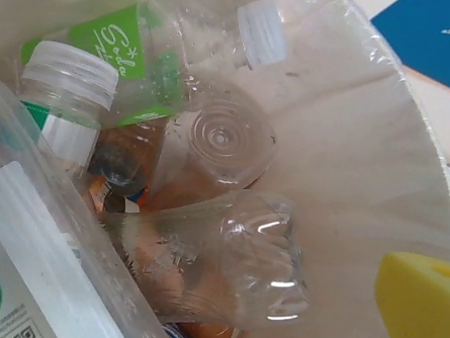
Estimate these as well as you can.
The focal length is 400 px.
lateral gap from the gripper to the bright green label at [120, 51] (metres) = left: 0.028
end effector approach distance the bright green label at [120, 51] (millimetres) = 132
